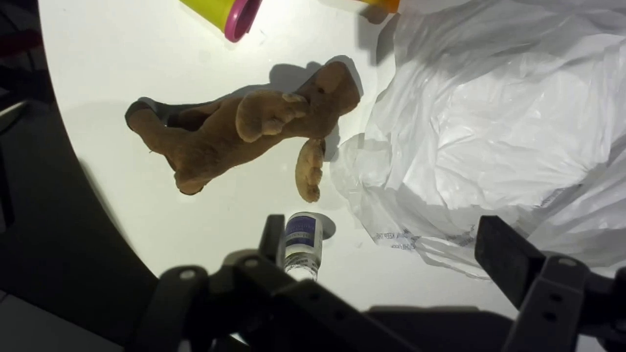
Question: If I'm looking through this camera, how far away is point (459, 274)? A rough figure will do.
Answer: About 49 centimeters from the camera.

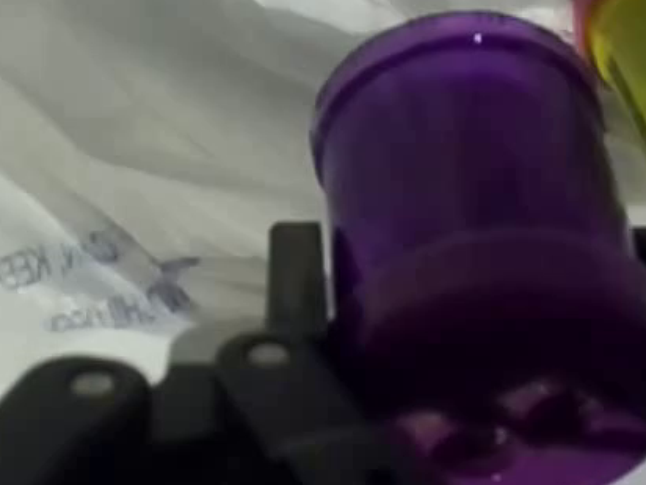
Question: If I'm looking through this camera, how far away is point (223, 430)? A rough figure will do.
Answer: About 12 centimeters from the camera.

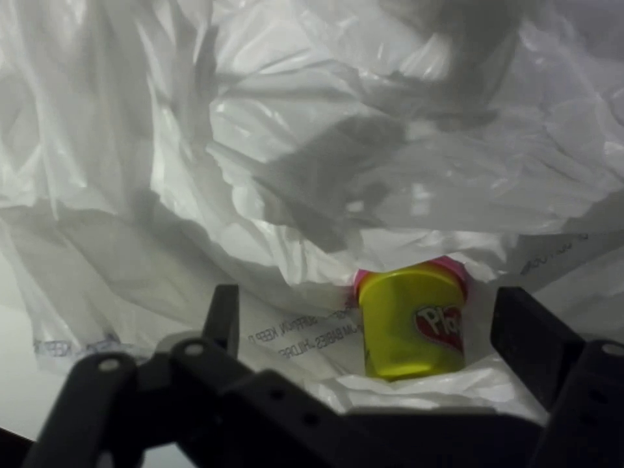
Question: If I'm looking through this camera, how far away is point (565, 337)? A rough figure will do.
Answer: About 13 centimeters from the camera.

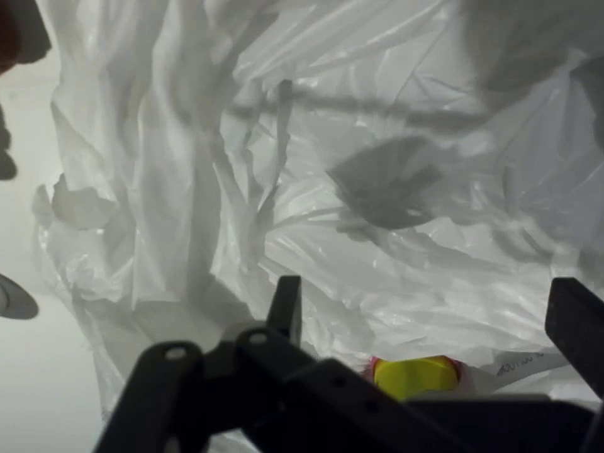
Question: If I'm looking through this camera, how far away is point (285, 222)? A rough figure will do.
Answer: About 21 centimeters from the camera.

